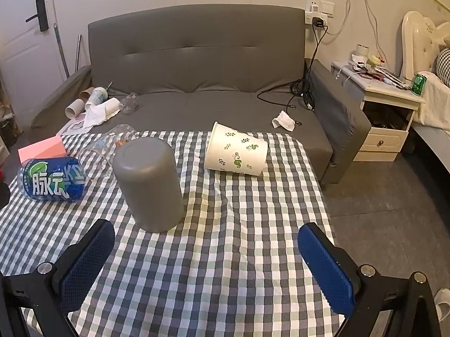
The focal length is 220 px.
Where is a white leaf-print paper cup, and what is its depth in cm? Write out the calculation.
Position in the image: (234, 151)
Edges: (208, 144), (266, 158)
Size in the image = √((266 − 208)² + (158 − 144)²) = 60 px
Real size ≈ 8.3 cm
Distance from the camera = focal length × real size ÷ size in the image = 220 × 8.3 ÷ 60 = 30.4 cm
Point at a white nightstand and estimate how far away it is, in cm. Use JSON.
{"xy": [389, 102], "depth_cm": 78.5}
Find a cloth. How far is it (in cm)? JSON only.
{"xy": [218, 298], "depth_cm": 19.5}
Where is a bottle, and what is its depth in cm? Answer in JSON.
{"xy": [59, 178], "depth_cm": 26.2}
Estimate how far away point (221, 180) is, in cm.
32.9
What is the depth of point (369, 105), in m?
1.067
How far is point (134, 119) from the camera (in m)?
0.899
